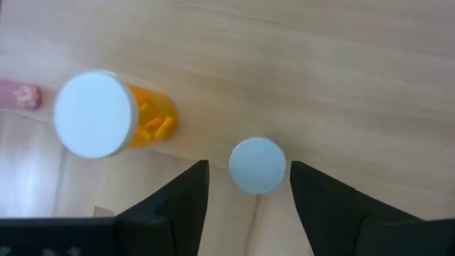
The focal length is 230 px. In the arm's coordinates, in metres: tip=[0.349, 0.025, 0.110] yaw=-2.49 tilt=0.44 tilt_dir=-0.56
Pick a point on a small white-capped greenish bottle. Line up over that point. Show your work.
Small white-capped greenish bottle: pixel (257, 165)
Where the gripper would land: (250, 170)
Gap right in the image ≈ 0.004 m
Gap up in the image ≈ 0.003 m
Image right, in the arm's axes = (cos(yaw), sin(yaw)) = (cos(-2.49), sin(-2.49)) = (-0.795, -0.606)
Image up, in the arm's axes = (-sin(yaw), cos(yaw)) = (0.606, -0.795)
Move = gap right × image right + gap up × image up = 0.004 × (-0.795, -0.606) + 0.003 × (0.606, -0.795) = (-0.001, -0.005) m
Goal = tip + move = (0.349, 0.025) + (-0.001, -0.005) = (0.348, 0.020) m
Distance to move = √((-0.001)² + (-0.005)²) = 0.005 m
Lined up before moving (within 0.02 m)? 0.005 < 0.02, so yes
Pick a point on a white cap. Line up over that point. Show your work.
White cap: pixel (97, 113)
Where the gripper would land: (250, 170)
Gap right in the image ≈ -0.074 m
Gap up in the image ≈ 0.027 m
Image right, in the arm's axes = (cos(yaw), sin(yaw)) = (cos(-2.49), sin(-2.49)) = (-0.795, -0.606)
Image up, in the arm's axes = (-sin(yaw), cos(yaw)) = (0.606, -0.795)
Move = gap right × image right + gap up × image up = -0.074 × (-0.795, -0.606) + 0.027 × (0.606, -0.795) = (0.075, 0.023) m
Goal = tip + move = (0.349, 0.025) + (0.075, 0.023) = (0.424, 0.048) m
Distance to move = √(0.075² + 0.023²) = 0.078 m
Lined up before moving (within 0.02 m)? 0.078 ≥ 0.02, so no
